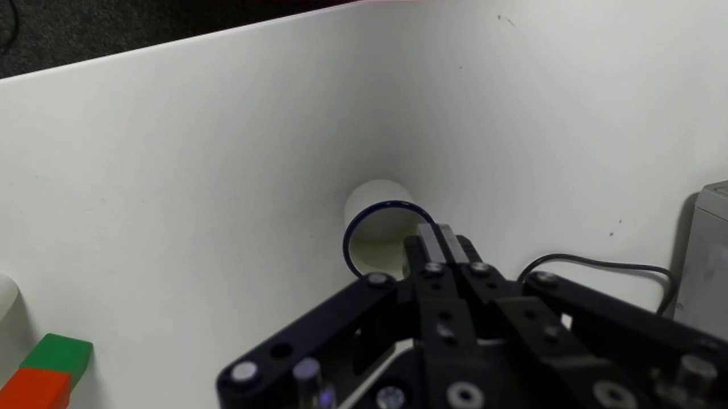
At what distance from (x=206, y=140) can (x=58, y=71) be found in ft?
0.451

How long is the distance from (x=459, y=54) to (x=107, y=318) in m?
0.495

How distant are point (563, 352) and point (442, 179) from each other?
14.17 inches

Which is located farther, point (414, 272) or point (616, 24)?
point (616, 24)

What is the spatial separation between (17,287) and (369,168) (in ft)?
1.358

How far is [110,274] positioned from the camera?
439 mm

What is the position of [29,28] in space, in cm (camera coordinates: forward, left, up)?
(109.9, 92.7, 49.5)

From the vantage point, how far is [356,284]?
119 millimetres

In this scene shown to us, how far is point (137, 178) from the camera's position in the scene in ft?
1.310

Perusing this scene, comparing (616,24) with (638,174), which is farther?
(638,174)

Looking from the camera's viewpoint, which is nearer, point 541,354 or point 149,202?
point 541,354

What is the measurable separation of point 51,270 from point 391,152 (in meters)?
0.396

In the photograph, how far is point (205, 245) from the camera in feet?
1.433

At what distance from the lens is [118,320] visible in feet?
1.524

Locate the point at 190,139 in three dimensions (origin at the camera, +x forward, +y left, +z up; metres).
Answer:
(0.389, 0.167, 0.065)

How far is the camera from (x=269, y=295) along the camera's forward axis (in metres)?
0.472

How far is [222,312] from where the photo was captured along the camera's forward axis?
1.557 feet

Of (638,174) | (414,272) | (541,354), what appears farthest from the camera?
(638,174)

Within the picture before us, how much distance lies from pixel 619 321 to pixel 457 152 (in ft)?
1.107

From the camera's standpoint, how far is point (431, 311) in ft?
0.321

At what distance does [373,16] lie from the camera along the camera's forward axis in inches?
14.27

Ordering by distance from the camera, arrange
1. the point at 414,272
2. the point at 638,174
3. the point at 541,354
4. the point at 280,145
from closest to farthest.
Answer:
the point at 541,354 → the point at 414,272 → the point at 280,145 → the point at 638,174

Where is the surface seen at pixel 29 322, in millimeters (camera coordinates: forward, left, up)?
(454, 383, -138)
